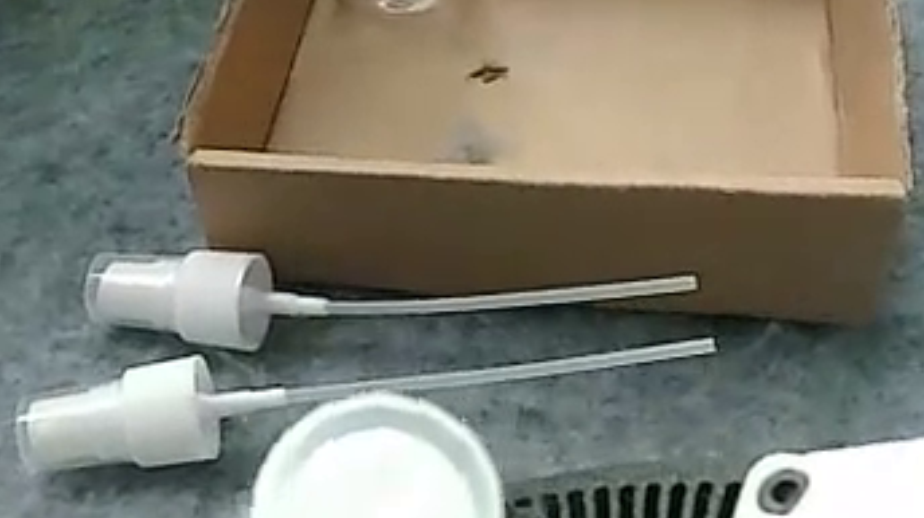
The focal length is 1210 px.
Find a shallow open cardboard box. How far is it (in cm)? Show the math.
Pixel: (551, 232)
Opposite edges: (229, 5), (902, 46)
Apparent size = sqrt((902 - 229)^2 + (46 - 5)^2) = 674 px
Actual size: about 15.2 cm
Distance = focal length * actual size / apparent size = 1210 * 15.2 / 674 = 27.3 cm
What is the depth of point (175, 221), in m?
0.303
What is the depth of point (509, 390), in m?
0.265
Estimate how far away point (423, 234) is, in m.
0.266
